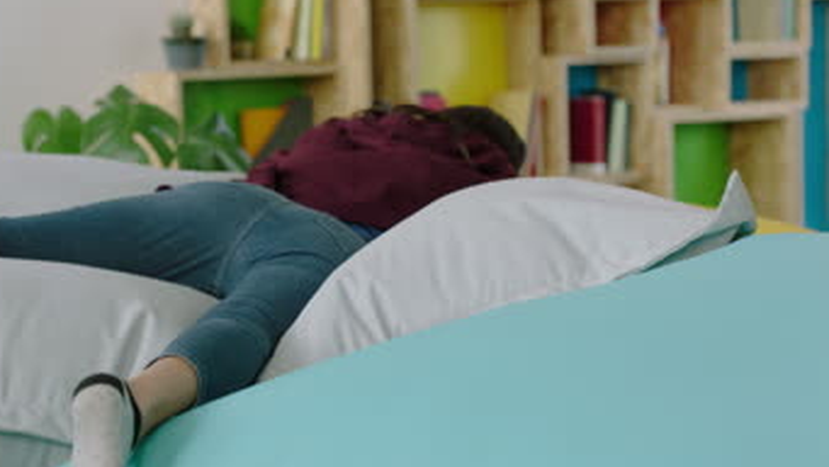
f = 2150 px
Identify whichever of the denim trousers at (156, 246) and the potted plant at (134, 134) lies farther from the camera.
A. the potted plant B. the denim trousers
A. the potted plant

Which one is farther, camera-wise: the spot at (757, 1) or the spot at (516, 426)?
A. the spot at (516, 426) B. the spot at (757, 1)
B. the spot at (757, 1)

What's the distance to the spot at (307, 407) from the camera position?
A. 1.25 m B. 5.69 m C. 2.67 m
C. 2.67 m

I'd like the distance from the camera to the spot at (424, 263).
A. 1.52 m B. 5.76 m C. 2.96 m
C. 2.96 m

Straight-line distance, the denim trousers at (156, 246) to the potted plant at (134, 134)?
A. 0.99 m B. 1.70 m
B. 1.70 m

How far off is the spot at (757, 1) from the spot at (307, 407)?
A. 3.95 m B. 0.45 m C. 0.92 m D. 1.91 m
A. 3.95 m

